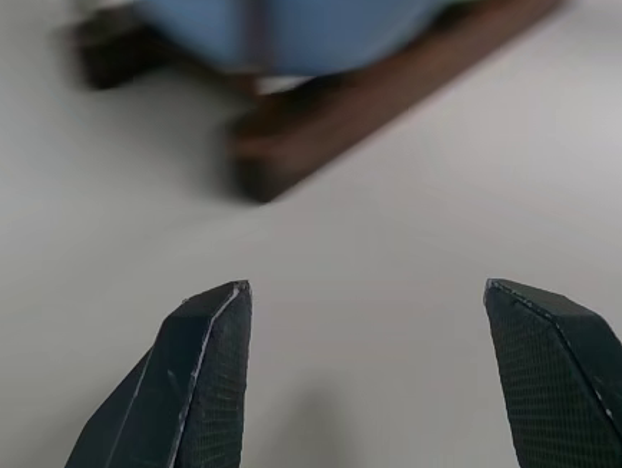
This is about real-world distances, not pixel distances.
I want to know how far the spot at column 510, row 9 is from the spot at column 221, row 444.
Approximately 232 mm

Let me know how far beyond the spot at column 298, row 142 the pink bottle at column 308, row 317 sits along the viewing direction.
Not in this picture

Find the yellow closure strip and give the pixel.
Not in frame

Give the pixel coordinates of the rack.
column 404, row 63

